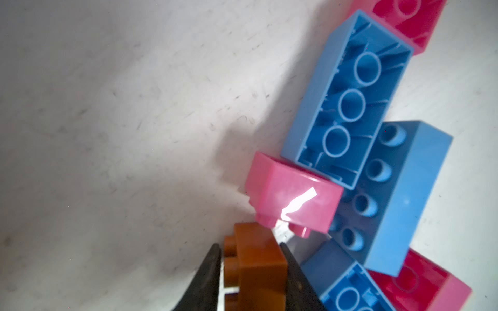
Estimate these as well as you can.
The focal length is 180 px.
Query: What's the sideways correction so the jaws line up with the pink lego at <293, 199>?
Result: right: 1.7cm
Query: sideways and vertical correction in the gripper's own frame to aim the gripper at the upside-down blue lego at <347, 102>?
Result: right: 4.6cm, then up: 7.1cm
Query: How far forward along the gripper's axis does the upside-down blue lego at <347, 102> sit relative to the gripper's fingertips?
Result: 1.9cm
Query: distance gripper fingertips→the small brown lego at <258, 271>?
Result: 3.0cm
